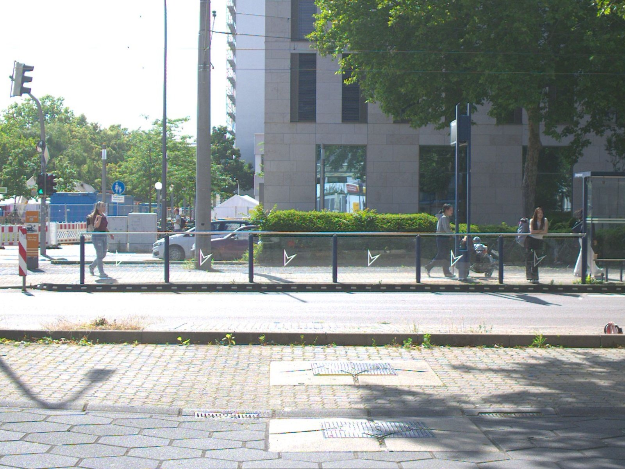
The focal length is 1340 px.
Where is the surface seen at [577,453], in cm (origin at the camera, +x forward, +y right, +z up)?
(893, 176, -145)

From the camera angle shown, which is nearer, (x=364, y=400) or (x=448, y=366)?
(x=364, y=400)

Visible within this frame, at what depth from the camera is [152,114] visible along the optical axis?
255 ft

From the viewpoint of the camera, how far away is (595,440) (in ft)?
31.1

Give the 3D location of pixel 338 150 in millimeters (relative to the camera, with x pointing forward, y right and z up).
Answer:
(65195, 1243, 4067)

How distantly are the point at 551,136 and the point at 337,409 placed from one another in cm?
4340

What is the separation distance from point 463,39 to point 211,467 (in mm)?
42453

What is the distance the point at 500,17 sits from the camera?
48895 mm

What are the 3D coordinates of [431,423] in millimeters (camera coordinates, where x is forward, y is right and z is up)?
(10336, 914, -1451)

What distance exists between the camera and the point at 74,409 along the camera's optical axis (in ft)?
34.6

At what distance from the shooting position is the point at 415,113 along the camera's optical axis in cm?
6519

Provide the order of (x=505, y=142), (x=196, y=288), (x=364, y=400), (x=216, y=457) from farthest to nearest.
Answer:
1. (x=505, y=142)
2. (x=196, y=288)
3. (x=364, y=400)
4. (x=216, y=457)

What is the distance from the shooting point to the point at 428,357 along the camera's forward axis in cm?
1391

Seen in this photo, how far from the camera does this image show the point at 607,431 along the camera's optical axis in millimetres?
9970

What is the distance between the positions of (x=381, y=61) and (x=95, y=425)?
137ft

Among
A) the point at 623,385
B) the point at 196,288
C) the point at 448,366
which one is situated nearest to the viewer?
the point at 623,385

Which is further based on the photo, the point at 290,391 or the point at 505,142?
the point at 505,142

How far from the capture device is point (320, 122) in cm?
6502

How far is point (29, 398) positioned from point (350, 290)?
17.5 metres

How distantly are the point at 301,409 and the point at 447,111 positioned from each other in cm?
4265

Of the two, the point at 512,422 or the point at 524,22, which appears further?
the point at 524,22

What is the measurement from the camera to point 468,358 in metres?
13.9

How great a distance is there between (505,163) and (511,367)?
2061 inches
